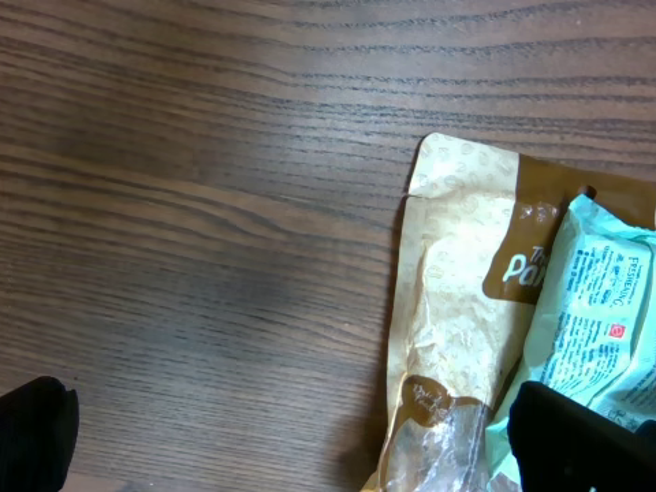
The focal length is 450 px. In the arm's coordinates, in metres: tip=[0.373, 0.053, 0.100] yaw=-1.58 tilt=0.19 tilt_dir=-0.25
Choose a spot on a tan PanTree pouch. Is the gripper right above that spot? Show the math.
Tan PanTree pouch: at (491, 196)
Spot straight below the gripper: (268, 258)
Error right in the image ≈ 0.095 m
Error up in the image ≈ 0.030 m
Image right, in the arm's axes = (cos(yaw), sin(yaw)) = (cos(-1.58), sin(-1.58)) = (-0.009, -1.000)
Image up, in the arm's axes = (-sin(yaw), cos(yaw)) = (1.000, -0.009)
Move = error right × image right + error up × image up = 0.095 × (-0.009, -1.000) + 0.030 × (1.000, -0.009) = (0.029, -0.095) m
Target = tip + move = (0.373, 0.053) + (0.029, -0.095) = (0.402, -0.042) m
Length of the move = √(0.029² + (-0.095)²) = 0.099 m
Lined up (within 0.02 m)? 0.099 ≥ 0.02, so no
